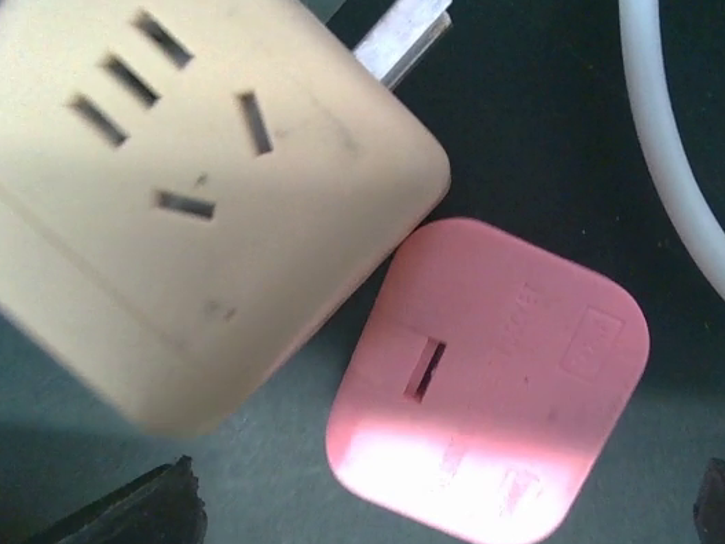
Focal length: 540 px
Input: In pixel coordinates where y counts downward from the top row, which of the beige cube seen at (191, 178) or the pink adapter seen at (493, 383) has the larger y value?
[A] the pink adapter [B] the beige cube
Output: A
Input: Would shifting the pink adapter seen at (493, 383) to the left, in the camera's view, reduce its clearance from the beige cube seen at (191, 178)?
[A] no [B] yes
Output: B
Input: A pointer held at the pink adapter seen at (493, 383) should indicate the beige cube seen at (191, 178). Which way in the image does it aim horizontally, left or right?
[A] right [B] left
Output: B
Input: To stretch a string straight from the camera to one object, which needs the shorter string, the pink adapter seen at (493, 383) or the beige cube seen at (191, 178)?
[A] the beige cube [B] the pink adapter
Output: A
